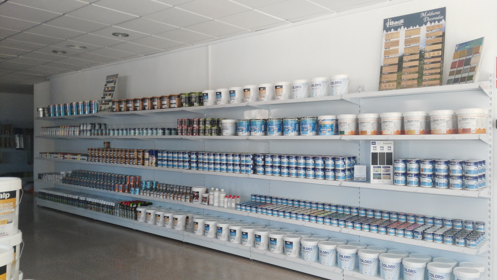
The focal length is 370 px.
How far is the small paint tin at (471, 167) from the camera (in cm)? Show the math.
Opposite edges: (470, 160), (470, 175)
Physical size ≈ 13.1 cm
Size in the image = 175 - 160 = 15 px
Distance from the camera = focal length * physical size / size in the image = 370 * 13.1 / 15 = 323.1 cm
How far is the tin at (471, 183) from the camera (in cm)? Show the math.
Opposite edges: (470, 175), (470, 190)
Physical size ≈ 12.3 cm
Size in the image = 190 - 175 = 15 px
Distance from the camera = focal length * physical size / size in the image = 370 * 12.3 / 15 = 303.4 cm
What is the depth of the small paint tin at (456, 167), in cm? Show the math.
Opposite edges: (456, 159), (456, 175)
Physical size ≈ 13.4 cm
Size in the image = 175 - 159 = 16 px
Distance from the camera = focal length * physical size / size in the image = 370 * 13.4 / 16 = 309.9 cm
